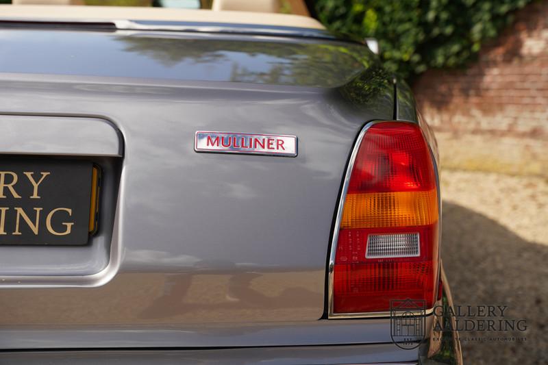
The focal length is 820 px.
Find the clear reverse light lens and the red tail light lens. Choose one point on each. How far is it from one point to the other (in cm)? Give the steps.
Clear reverse light lens: at (392, 246), depth ~ 110.6 cm
Red tail light lens: at (388, 223), depth ~ 110.3 cm
Difference across the image ~ 3.1 cm
Depth difference = 110.6 - 110.3 = 0.3 cm
Straight-line distance = sqrt(difference across the image**2 + depth difference**2) = sqrt(3.1**2 + 0.3**2) = 3.1 cm
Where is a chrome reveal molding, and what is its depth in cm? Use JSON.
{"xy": [337, 231], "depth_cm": 109.1}
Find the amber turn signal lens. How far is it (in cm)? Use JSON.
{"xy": [390, 209], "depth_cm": 110.7}
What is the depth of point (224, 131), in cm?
108.3
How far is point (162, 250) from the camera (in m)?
1.077
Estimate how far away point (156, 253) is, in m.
1.077
